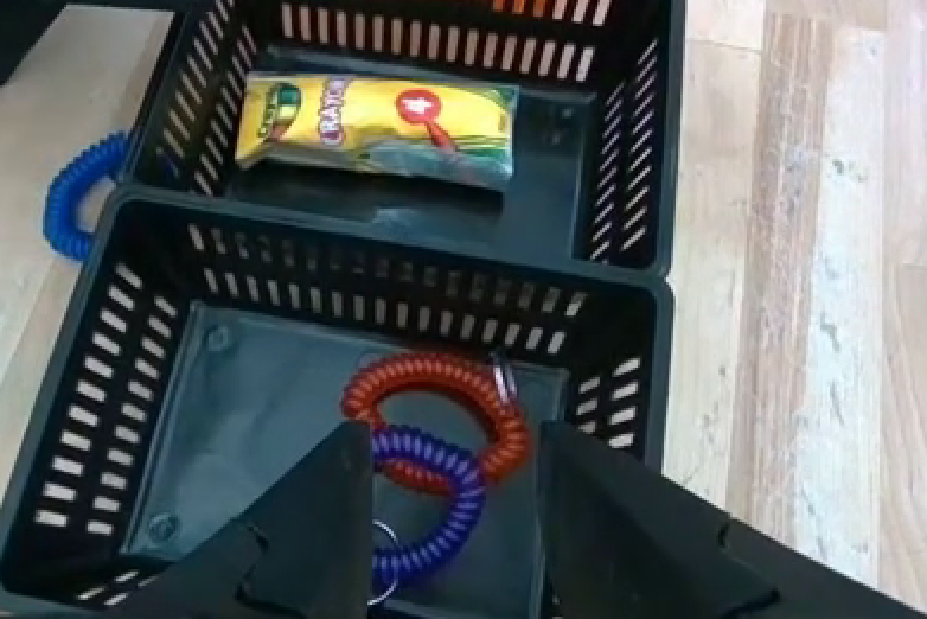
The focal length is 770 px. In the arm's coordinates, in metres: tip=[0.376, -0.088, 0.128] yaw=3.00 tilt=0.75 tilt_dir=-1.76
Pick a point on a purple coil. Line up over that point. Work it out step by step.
Purple coil: pixel (406, 563)
Spot straight below the gripper: (397, 544)
Offset right in the image ≈ 0.003 m
Offset up in the image ≈ -0.006 m
Image right, in the arm's axes = (cos(yaw), sin(yaw)) = (cos(3.00), sin(3.00)) = (-0.990, 0.141)
Image up, in the arm's axes = (-sin(yaw), cos(yaw)) = (-0.141, -0.990)
Move = offset right × image right + offset up × image up = 0.003 × (-0.990, 0.141) + (-0.006) × (-0.141, -0.990) = (-0.002, 0.006) m
Goal = tip + move = (0.376, -0.088) + (-0.002, 0.006) = (0.374, -0.082) m
Length of the move = √((-0.002)² + 0.006²) = 0.006 m
Lined up to begin with (within 0.02 m)? 0.006 < 0.02, so yes
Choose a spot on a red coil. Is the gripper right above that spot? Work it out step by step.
Red coil: pixel (432, 373)
Spot straight below the gripper: (397, 544)
Offset right in the image ≈ 0.011 m
Offset up in the image ≈ 0.050 m
Image right, in the arm's axes = (cos(yaw), sin(yaw)) = (cos(3.00), sin(3.00)) = (-0.990, 0.141)
Image up, in the arm's axes = (-sin(yaw), cos(yaw)) = (-0.141, -0.990)
Move = offset right × image right + offset up × image up = 0.011 × (-0.990, 0.141) + 0.050 × (-0.141, -0.990) = (-0.018, -0.048) m
Goal = tip + move = (0.376, -0.088) + (-0.018, -0.048) = (0.358, -0.136) m
Length of the move = √((-0.018)² + (-0.048)²) = 0.051 m
Lined up (within 0.02 m)? 0.051 ≥ 0.02, so no
